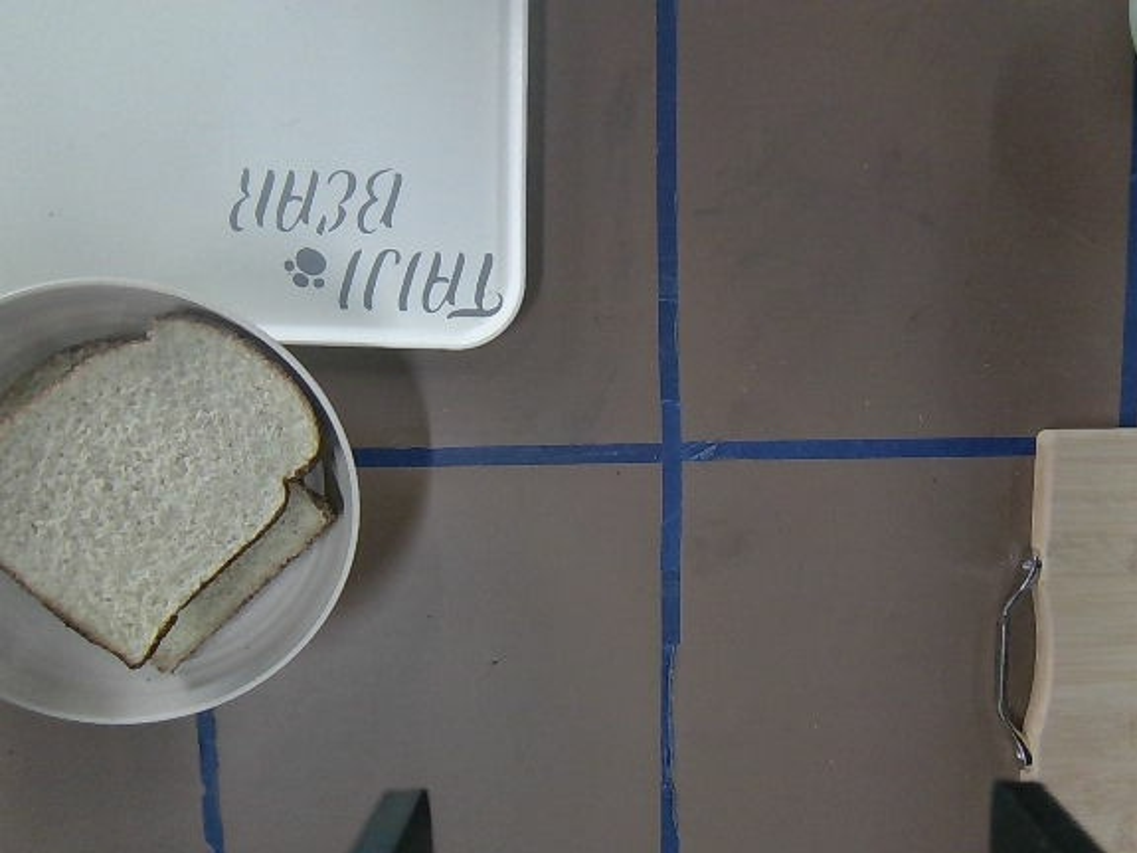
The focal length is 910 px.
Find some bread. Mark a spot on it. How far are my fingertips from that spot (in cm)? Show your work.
Where the fingertips would meet: at (706, 813), depth ≈ 16.0 cm
Bread: at (147, 466), depth ≈ 41.1 cm
Ahead = object depth − fingertip depth = 41.1 − 16.0 = 25.1 cm
Right of the fingertips ≈ -23.4 cm
Down from the fingertips ≈ -6.1 cm
Distance = √(ahead² + right² + down²) = √(25.1² + (-23.4)² + (-6.1)²) = 34.9 cm
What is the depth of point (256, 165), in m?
0.445
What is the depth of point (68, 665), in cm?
46.1
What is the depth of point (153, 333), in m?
0.410
